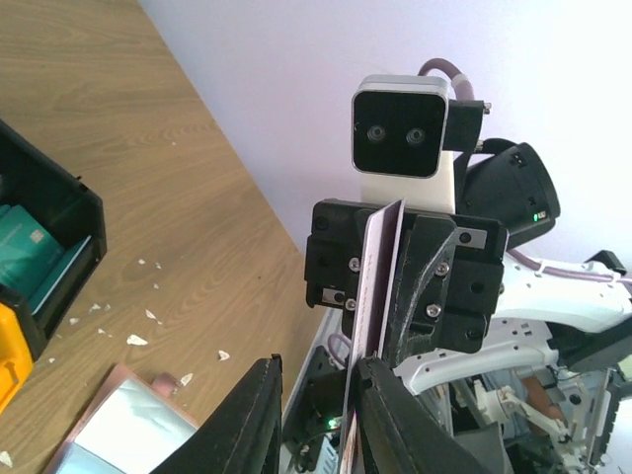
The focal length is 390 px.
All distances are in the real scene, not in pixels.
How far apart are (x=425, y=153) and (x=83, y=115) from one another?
0.438 meters

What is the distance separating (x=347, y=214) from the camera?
0.198 metres

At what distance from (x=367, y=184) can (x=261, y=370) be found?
149 millimetres

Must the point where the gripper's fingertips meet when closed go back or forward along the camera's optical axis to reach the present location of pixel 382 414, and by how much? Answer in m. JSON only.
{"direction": "back", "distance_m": 0.030}

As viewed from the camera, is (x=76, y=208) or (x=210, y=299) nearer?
(x=76, y=208)

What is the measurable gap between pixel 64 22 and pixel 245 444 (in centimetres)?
62.0

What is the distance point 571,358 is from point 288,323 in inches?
15.26

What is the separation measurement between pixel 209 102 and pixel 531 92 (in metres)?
0.569

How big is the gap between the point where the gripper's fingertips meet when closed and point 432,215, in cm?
11.8

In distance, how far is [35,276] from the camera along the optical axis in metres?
0.312

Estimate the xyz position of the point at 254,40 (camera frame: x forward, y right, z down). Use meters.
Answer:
(0.692, -0.108, -0.360)

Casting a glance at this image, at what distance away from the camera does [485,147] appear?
0.914ft

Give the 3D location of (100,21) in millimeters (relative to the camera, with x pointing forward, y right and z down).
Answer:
(555, -311, -319)

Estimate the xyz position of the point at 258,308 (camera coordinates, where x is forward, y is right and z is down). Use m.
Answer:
(0.579, -0.084, 0.101)

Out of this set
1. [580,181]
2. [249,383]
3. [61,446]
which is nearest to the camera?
[249,383]

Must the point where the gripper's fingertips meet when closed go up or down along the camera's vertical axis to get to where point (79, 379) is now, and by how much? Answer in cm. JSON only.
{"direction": "down", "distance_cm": 8.3}

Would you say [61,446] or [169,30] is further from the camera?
[169,30]

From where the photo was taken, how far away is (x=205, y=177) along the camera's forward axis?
24.02 inches

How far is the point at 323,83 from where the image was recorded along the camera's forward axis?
69.0cm

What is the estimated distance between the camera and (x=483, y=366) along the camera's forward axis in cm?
47.2

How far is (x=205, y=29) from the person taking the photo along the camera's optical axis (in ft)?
2.312

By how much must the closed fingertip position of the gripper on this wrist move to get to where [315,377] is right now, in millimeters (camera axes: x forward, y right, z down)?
(507, 1, 178)

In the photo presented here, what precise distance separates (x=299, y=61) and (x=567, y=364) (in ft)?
2.003

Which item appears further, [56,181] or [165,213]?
[165,213]

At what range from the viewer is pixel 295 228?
0.808 m

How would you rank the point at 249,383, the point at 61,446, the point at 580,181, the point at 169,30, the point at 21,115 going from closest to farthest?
the point at 249,383, the point at 61,446, the point at 21,115, the point at 580,181, the point at 169,30

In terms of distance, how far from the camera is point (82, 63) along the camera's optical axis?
48.7cm
